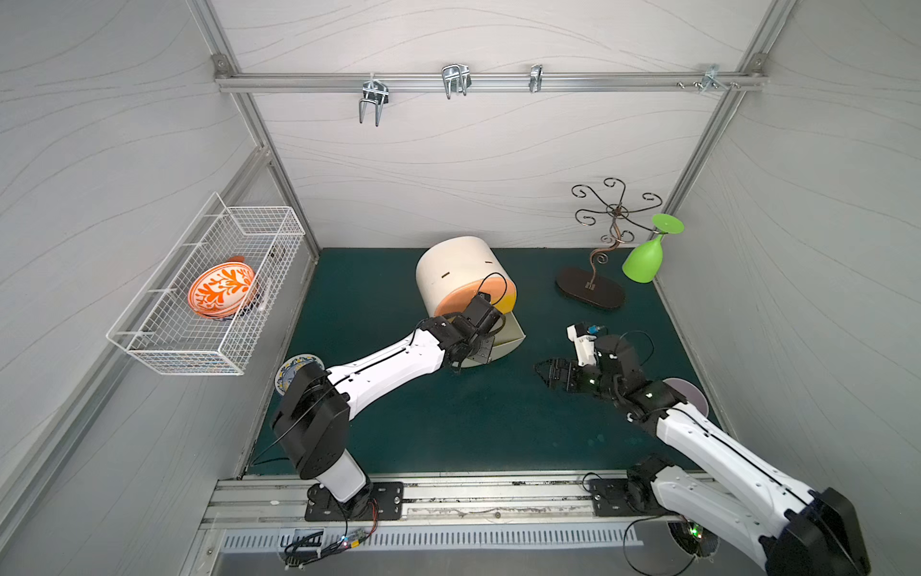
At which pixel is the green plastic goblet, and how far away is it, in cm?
(640, 265), 89.4 cm
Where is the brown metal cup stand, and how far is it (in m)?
(592, 288), 1.114 m
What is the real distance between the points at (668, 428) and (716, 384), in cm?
55.7
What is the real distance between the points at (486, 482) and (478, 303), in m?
0.426
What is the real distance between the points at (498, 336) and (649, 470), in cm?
42.3
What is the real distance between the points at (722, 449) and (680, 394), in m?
0.102
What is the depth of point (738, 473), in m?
0.466
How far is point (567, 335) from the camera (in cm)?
77.3
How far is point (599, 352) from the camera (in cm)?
64.7
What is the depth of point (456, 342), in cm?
59.8
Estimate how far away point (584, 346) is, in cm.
75.3
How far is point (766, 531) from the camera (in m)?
0.445
